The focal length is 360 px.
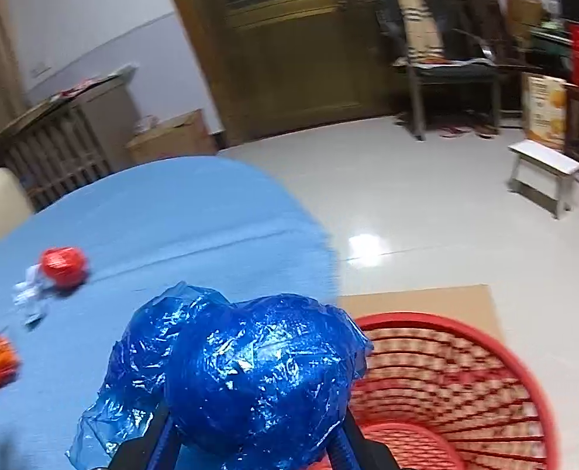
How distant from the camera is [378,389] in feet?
1.032

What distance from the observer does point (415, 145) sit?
198.5cm

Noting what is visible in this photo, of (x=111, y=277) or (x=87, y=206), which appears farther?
(x=87, y=206)

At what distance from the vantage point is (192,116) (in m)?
2.303

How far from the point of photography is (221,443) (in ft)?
0.272

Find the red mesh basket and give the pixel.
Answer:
(477,398)

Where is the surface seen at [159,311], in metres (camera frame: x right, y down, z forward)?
(-0.050, 0.029, 0.130)

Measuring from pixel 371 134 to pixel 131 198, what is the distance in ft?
6.469

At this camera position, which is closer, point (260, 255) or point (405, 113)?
point (260, 255)

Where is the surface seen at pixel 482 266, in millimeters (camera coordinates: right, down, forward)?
(654, 73, 1095)

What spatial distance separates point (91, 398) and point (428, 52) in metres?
2.552

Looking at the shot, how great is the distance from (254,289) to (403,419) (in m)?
0.210

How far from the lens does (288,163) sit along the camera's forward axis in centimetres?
213.0

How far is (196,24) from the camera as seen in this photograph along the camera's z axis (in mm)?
2138

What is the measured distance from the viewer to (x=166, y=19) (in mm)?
2093

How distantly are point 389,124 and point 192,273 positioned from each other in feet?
7.618

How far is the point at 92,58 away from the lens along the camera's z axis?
2174 mm

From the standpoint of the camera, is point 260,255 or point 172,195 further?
point 172,195
